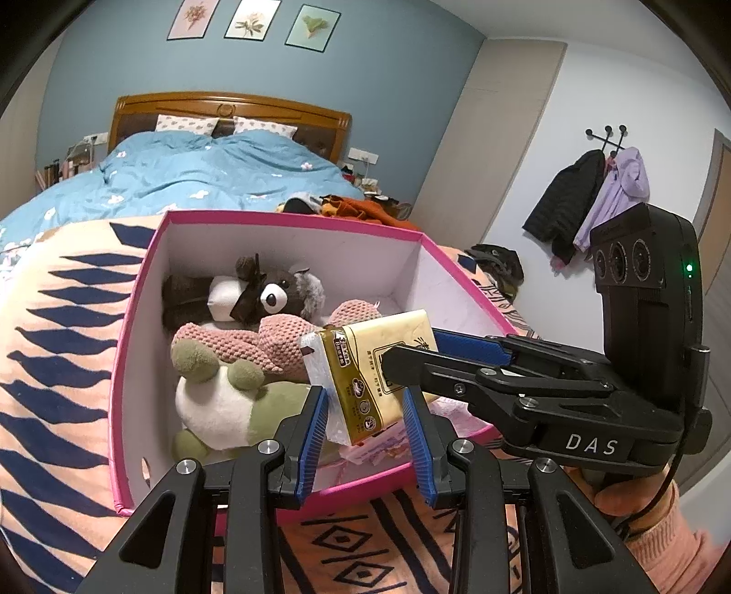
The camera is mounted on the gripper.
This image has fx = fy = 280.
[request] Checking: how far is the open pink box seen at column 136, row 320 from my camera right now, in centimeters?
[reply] It's about 12.2 cm away.
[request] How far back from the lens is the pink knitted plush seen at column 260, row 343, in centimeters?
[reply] It's 20.8 cm away.
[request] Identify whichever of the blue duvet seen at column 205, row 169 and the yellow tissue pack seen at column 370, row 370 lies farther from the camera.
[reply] The blue duvet is further away.
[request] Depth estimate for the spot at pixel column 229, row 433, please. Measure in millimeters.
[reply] I'd estimate 148 mm.
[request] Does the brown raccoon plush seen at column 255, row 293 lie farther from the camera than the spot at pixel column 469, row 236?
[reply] Nope.
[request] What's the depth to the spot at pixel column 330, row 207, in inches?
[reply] Roughly 26.0 in from the viewpoint.
